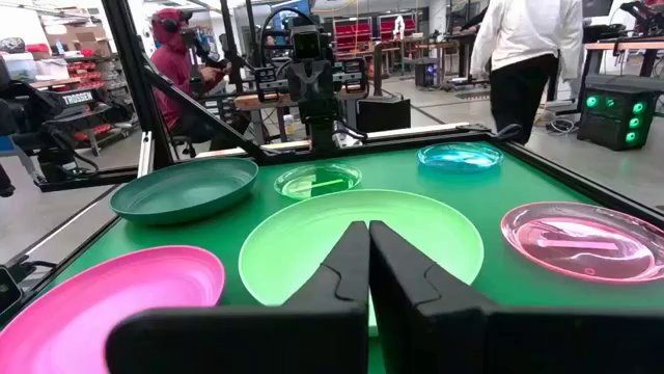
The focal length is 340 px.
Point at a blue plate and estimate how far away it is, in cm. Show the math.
Position in the image: (458, 157)
Edge pixels: (418, 157), (502, 157)
Size in the image = 502 - 418 = 84 px
Actual size ≈ 14.9 cm
Distance = focal length * actual size / size in the image = 340 * 14.9 / 84 = 60.3 cm
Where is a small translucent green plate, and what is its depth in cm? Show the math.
Position in the image: (312, 181)
Edge pixels: (276, 188), (359, 170)
Size in the image = sqrt((359 - 276)^2 + (188 - 170)^2) = 85 px
Actual size ≈ 15.5 cm
Distance = focal length * actual size / size in the image = 340 * 15.5 / 85 = 62.0 cm
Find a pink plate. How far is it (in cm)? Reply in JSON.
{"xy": [164, 276], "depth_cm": 38.2}
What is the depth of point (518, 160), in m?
0.61
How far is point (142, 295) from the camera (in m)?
0.36
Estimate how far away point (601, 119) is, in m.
2.96
